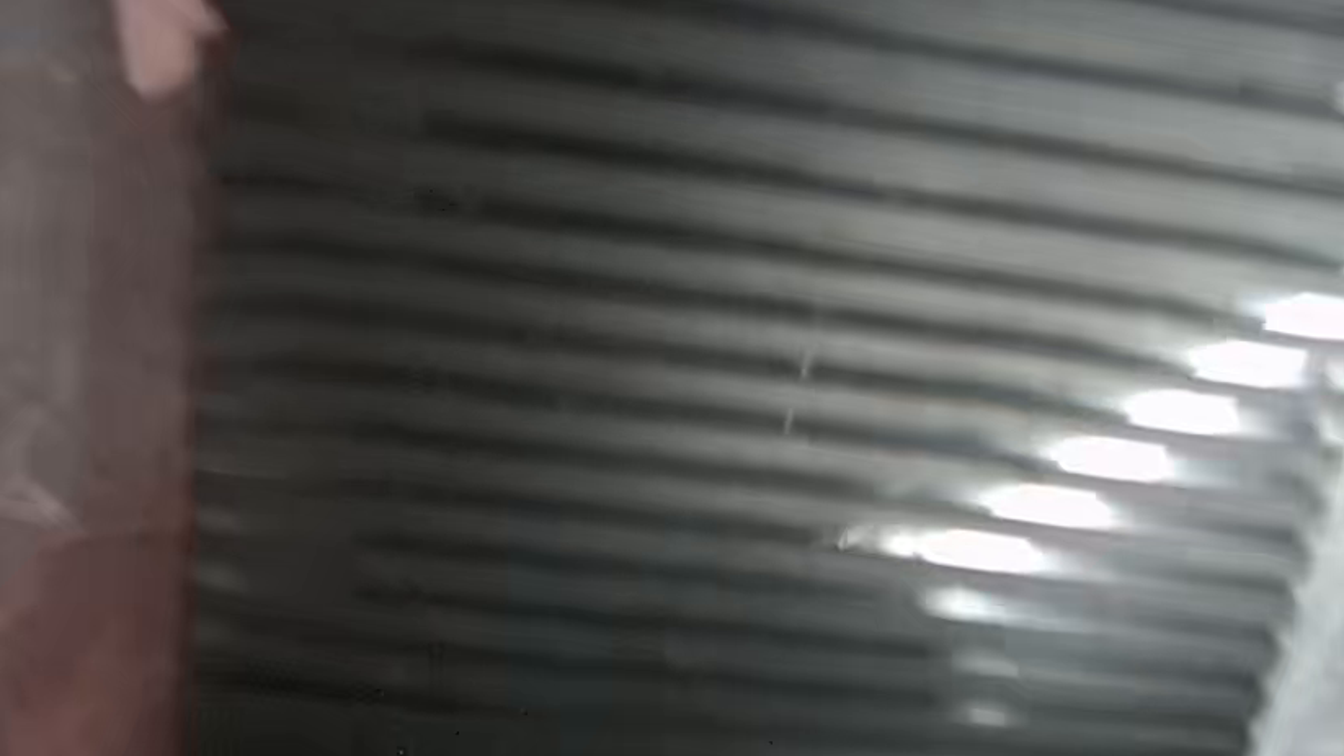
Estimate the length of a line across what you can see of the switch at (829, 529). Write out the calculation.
Physical span ≈ 6.5 cm
Edges: (194, 508), (1310, 545)
Span in the image = √((1310 − 194)² + (545 − 508)²) = 1117 px
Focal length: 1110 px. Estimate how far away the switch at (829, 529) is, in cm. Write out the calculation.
Depth = focal length × physical span / span in the image = 1110 × 6.5 / 1117 = 6.5 cm
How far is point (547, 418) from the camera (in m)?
0.06
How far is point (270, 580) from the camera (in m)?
0.06
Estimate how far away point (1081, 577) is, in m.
0.07
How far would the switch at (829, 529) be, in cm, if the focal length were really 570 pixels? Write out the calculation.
Depth = focal length × physical span / span in the image = 570 × 6.5 / 1117 = 3.3 cm
